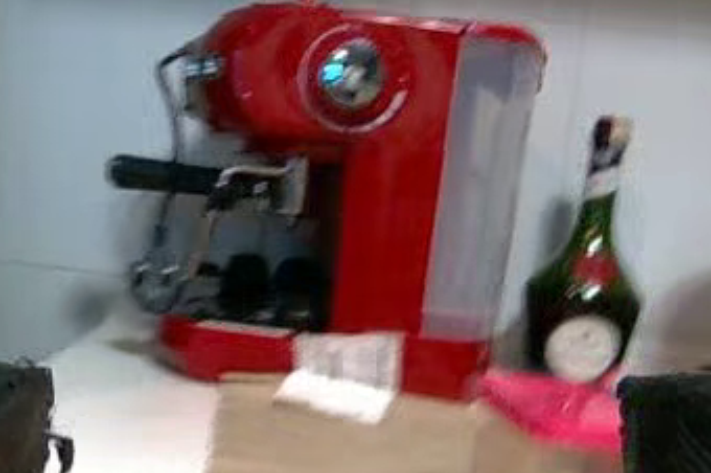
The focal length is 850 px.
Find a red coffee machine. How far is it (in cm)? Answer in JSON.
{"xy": [381, 124], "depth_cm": 59.1}
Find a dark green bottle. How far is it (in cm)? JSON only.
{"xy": [580, 298], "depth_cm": 71.1}
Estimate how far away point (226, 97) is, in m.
0.61
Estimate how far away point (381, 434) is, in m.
0.52
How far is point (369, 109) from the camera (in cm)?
58.7
